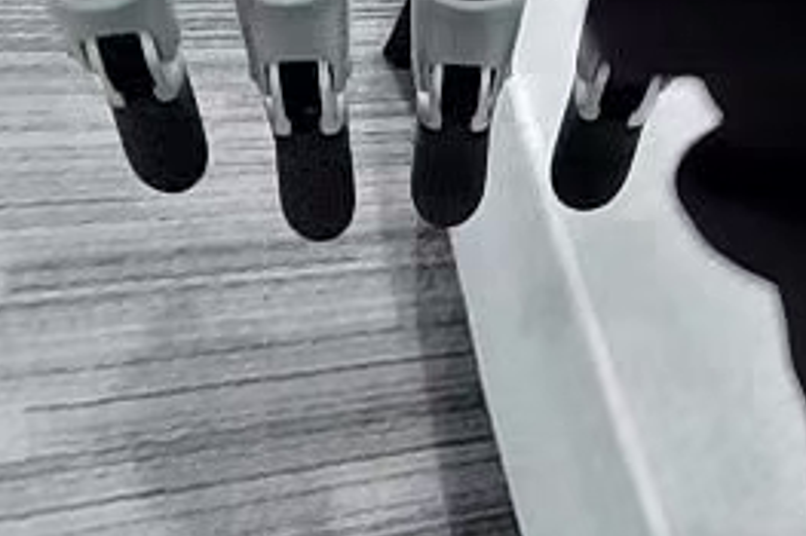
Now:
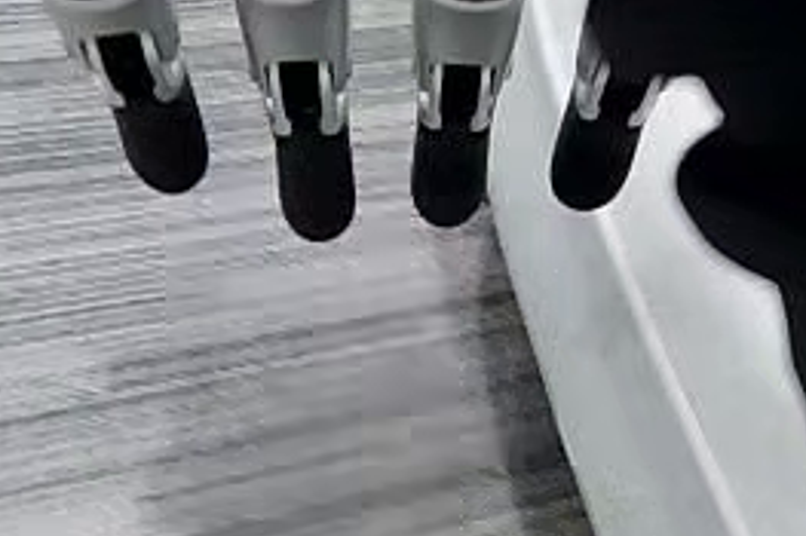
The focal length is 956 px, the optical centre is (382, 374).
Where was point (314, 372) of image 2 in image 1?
[230, 291]
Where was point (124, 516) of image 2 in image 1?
[12, 425]
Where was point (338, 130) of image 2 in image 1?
on the gripper
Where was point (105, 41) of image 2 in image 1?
on the gripper
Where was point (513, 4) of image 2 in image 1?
on the gripper
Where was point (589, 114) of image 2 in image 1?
on the gripper
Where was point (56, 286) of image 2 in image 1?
out of view
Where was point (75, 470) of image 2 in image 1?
out of view
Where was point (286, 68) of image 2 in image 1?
on the gripper
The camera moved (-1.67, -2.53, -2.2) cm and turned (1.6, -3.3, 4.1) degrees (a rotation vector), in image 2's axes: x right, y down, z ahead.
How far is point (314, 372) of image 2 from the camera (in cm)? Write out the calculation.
Match in image 1: (230, 291)
Lens distortion: small
Corrected for the turn = (230, 291) rotated by (-1.6, 3.3, -4.1) degrees = (282, 327)
Disparity in y = 327 - 372 = -45 px
Pixels from centre = 327 - 374 = -47 px
Depth = (focal length × move down - pixels from centre × move ahead) / disparity = (956 × (-2.53) - (-47) × (-2.2)) / (-45) = (-2418.68 - 103.4) / (-45) = -2522.08 / (-45) = 56.0 cm
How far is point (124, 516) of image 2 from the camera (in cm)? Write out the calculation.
Match in image 1: (12, 425)
Lens distortion: small
Corrected for the turn = (12, 425) rotated by (-1.6, 3.3, -4.1) degrees = (79, 474)
Disparity in x = 79 - 124 = -45 px
Pixels from centre = 79 - 382 = -303 px
Depth = (focal length × move right - pixels from centre × move ahead) / disparity = (956 × (-1.67) - (-303) × (-2.2)) / (-45) = (-1596.52 - 666.6) / (-45) = -2263.12 / (-45) = 50.3 cm
